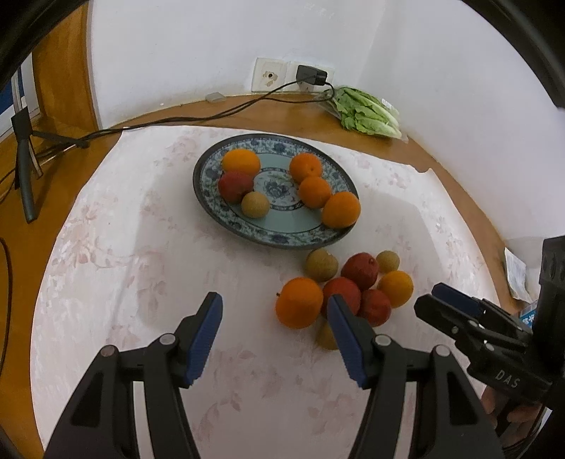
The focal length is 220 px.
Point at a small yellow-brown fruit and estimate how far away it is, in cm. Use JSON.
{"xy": [256, 206], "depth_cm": 18.2}
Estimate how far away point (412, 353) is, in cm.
6.6
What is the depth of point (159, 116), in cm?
30.1
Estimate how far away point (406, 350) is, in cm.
6.9
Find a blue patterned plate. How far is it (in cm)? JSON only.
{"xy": [291, 225], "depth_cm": 20.1}
